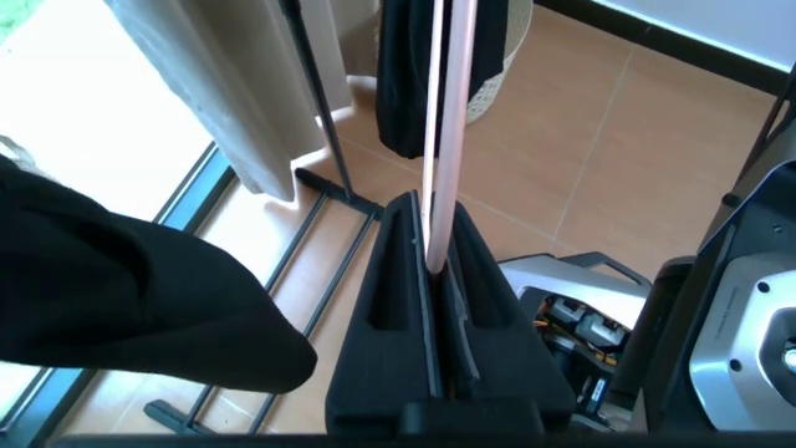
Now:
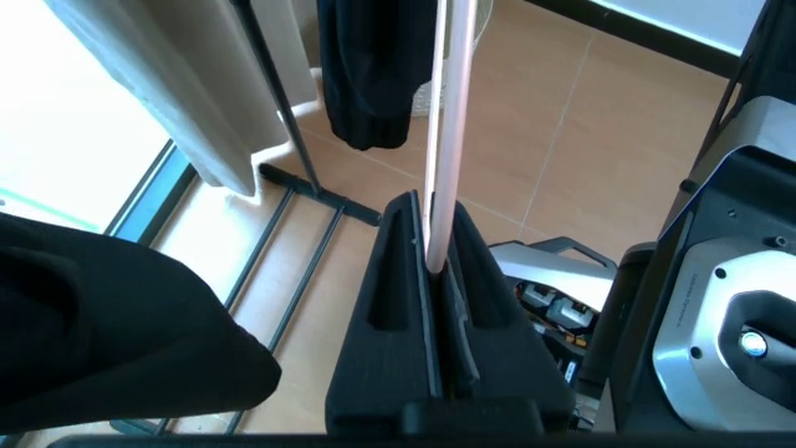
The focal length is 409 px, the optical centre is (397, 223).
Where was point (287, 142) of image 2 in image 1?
[324, 148]
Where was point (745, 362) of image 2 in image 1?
[787, 378]
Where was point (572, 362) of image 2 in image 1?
[602, 379]
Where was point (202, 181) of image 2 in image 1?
[239, 184]
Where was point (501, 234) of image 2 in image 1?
[531, 246]
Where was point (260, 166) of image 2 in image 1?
[297, 170]
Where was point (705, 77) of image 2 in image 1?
[751, 95]
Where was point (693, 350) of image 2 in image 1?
[732, 362]
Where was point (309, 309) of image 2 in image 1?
[336, 312]
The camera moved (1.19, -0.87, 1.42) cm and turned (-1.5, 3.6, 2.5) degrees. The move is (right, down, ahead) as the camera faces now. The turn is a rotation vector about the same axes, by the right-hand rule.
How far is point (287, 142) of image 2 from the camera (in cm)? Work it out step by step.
In image 1: (324, 148)
Lens distortion: small
Corrected for the turn = (324, 148) rotated by (1.5, -3.6, -2.5) degrees = (293, 140)
Shift in x = 293 - 287 = 6 px, too small to triangulate
Estimated depth ~ 130.3 cm
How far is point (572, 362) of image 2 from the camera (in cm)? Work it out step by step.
In image 1: (602, 379)
Lens distortion: small
Corrected for the turn = (602, 379) rotated by (1.5, -3.6, -2.5) degrees = (575, 354)
Shift in y = 354 - 362 = -8 px, too small to triangulate
Estimated depth ~ 85.7 cm
